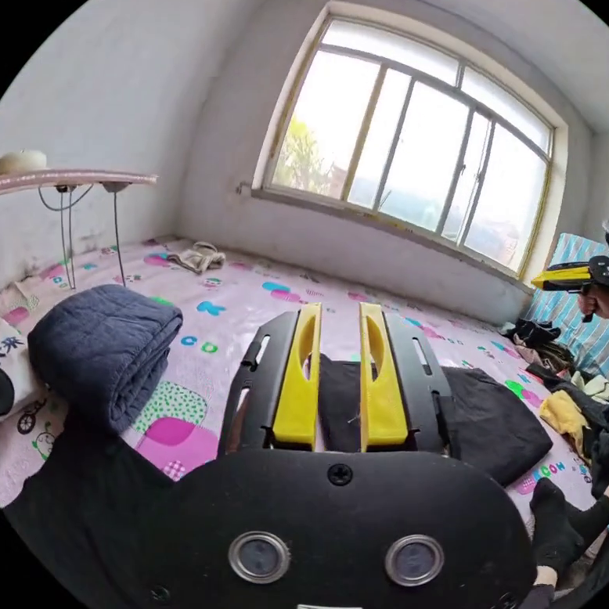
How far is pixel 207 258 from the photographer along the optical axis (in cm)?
120.4

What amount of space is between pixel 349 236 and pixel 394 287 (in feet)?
1.865

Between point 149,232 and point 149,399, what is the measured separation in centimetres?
160.2

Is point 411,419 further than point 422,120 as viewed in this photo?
No

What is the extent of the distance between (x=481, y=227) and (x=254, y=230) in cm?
219.7

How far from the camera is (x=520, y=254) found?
1.707 meters

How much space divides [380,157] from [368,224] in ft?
2.367

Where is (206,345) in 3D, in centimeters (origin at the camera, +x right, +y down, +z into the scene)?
(-29.9, 12.1, 63.2)

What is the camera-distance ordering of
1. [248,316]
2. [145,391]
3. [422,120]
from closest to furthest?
[145,391], [248,316], [422,120]

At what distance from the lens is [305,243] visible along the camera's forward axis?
171.9 cm

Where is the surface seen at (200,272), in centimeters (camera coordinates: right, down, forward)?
(-59.1, -18.4, 118.5)

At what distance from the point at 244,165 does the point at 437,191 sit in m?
1.738

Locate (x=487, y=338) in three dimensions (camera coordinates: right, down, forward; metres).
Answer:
(1.391, 0.257, 1.303)

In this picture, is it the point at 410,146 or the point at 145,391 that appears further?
the point at 410,146

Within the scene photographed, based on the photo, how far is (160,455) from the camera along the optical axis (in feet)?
0.975

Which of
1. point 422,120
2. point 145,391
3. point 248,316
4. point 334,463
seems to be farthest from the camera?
point 422,120

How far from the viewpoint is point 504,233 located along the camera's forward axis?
167.6 centimetres

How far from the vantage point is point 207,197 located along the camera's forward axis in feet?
5.518

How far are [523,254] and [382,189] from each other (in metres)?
1.860

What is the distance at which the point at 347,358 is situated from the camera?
0.742 metres

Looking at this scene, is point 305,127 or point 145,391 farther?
point 305,127

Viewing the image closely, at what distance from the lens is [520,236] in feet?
5.357

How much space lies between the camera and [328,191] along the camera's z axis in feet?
5.935
